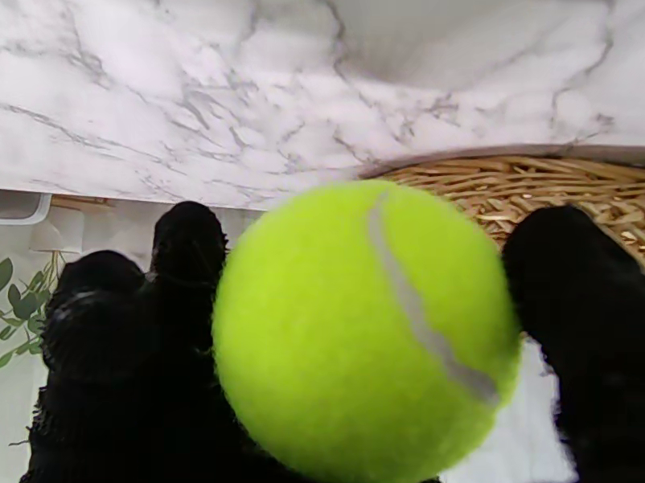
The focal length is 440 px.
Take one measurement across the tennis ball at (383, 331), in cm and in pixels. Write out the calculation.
True span ~ 5.8 cm
Opposite edges: (218, 377), (509, 297)
Span in the image = sqrt((509 - 218)**2 + (377 - 297)**2) = 302 px
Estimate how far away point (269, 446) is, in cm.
8.3
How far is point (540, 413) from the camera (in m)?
0.761
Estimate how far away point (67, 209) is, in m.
0.656
